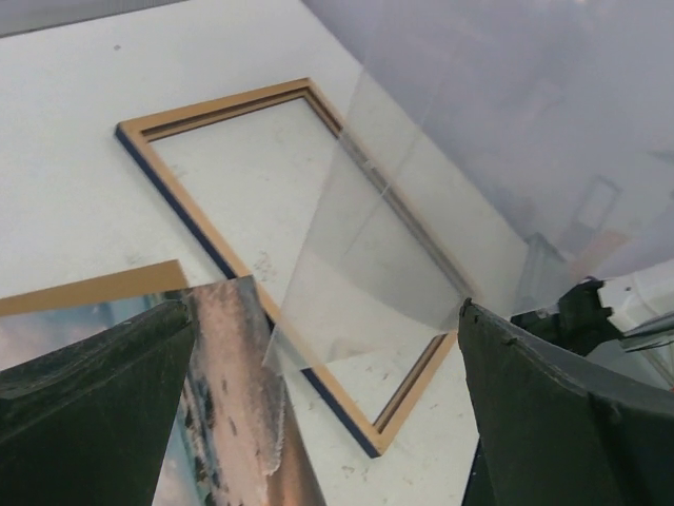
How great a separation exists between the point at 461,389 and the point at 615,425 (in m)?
0.580

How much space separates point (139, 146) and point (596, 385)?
1.588 feet

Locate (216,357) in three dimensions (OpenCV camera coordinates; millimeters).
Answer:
(-114, 99, 428)

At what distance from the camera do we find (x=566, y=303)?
0.679 m

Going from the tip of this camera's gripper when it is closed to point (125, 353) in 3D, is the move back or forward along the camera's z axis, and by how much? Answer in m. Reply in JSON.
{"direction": "back", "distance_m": 0.045}

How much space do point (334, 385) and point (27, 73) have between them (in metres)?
0.446

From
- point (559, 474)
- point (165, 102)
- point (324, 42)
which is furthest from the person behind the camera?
point (324, 42)

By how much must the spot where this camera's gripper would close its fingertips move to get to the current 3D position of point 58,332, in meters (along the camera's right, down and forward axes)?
(-0.218, 0.045, 0.212)

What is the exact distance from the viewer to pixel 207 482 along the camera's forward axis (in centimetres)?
37.3

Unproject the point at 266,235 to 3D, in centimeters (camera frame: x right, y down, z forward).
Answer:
(-8.3, -2.0, 53.9)

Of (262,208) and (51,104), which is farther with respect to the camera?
(262,208)

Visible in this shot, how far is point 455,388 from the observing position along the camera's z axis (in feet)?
1.962

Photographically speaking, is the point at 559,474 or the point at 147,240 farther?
the point at 147,240

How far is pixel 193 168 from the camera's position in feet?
1.714

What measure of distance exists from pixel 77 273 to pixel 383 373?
34.2 centimetres

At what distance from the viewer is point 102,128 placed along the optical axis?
47.9cm

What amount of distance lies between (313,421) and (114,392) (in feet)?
1.265

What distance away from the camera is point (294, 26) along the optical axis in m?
0.797

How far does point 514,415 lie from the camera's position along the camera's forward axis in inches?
3.91

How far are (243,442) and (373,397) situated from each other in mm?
167

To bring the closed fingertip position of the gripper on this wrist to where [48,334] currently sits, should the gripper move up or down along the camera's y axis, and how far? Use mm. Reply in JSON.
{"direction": "down", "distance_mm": 46}

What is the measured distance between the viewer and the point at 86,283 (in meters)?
0.392

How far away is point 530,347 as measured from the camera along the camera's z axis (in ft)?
0.327

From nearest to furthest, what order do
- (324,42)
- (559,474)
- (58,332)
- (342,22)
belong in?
(559,474) < (58,332) < (324,42) < (342,22)

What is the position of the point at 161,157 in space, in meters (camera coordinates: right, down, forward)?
(-0.194, -0.105, 0.505)

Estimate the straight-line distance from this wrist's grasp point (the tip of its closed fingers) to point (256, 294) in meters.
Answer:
0.330

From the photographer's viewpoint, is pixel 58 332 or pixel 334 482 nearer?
pixel 58 332
